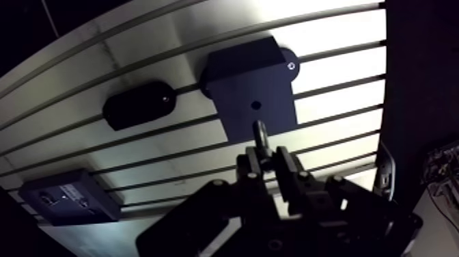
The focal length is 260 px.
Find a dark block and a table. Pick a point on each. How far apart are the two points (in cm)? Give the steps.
Dark block: at (239, 89), depth ≈ 23.5 cm
Table: at (334, 31), depth ≈ 26.4 cm
Gap in the image plane ≈ 13.6 cm
Depth gap = 26.4 − 23.5 = 2.9 cm
Straight-line distance = √(gap in the image plane² + depth gap²) = √(13.6² + 2.9²) = 13.9 cm
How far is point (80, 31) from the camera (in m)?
0.26
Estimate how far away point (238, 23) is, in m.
0.26
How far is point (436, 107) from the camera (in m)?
1.46
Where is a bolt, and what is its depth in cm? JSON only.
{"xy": [261, 134], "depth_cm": 19.6}
